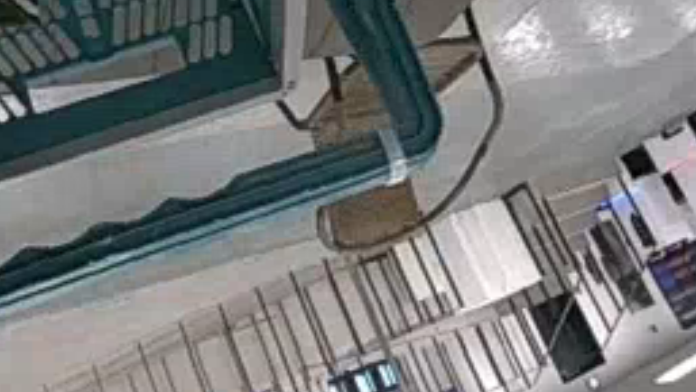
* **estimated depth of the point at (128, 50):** 0.323 m.
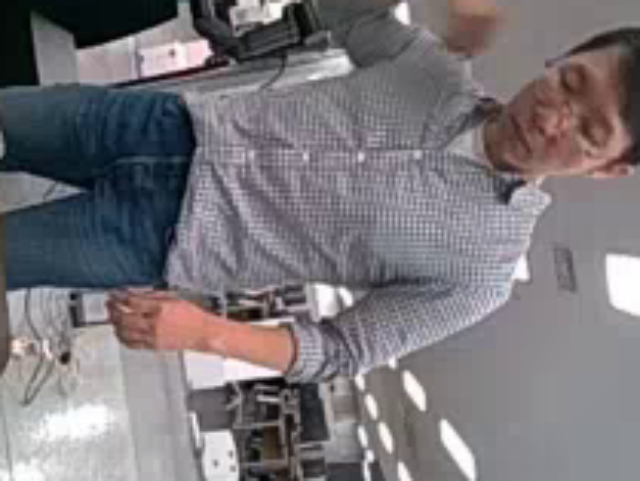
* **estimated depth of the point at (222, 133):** 1.068 m.
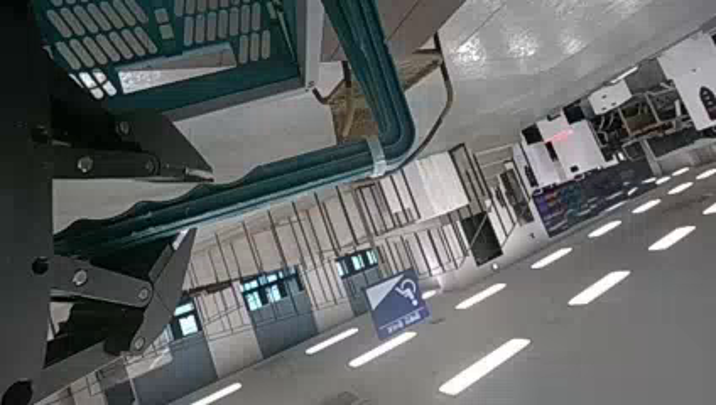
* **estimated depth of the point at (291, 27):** 0.275 m.
